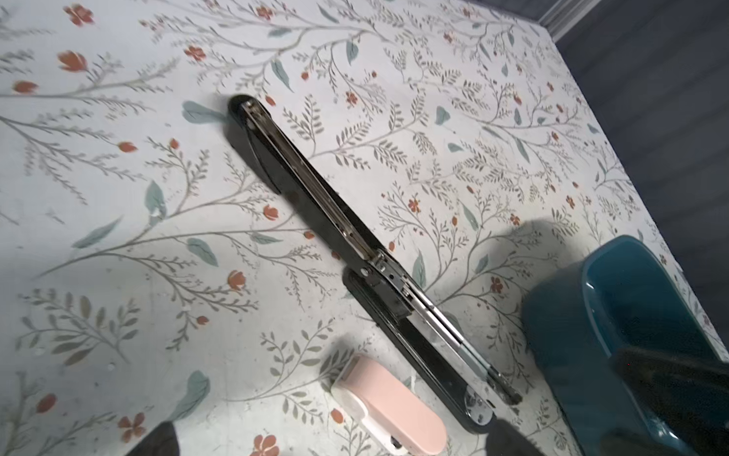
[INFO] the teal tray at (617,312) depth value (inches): 15.1
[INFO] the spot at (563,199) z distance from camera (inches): 17.9
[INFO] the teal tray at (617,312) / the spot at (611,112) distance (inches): 17.1
